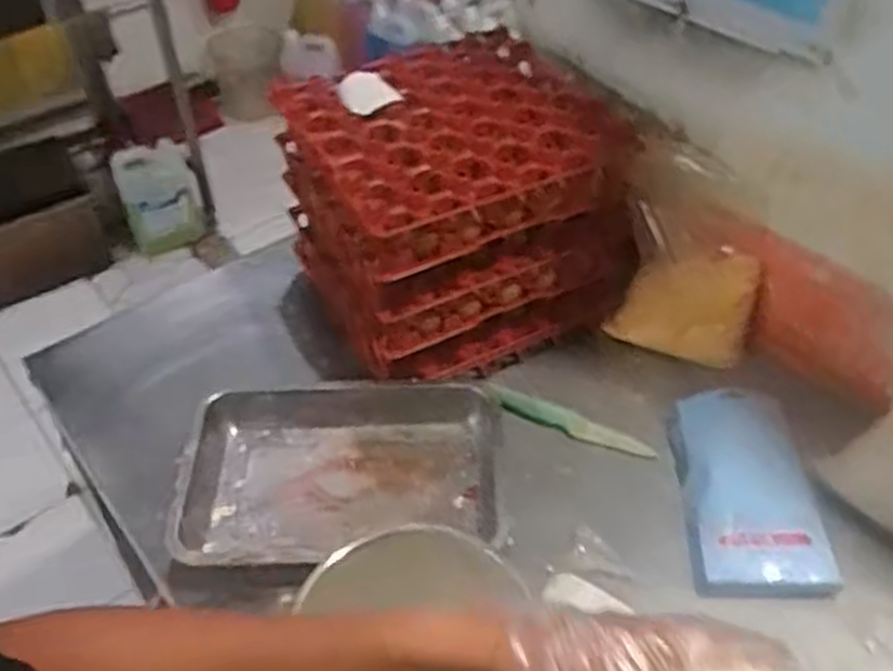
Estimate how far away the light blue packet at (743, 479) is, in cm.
82.2
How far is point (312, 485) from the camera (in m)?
0.806
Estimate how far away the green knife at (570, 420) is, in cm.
90.3
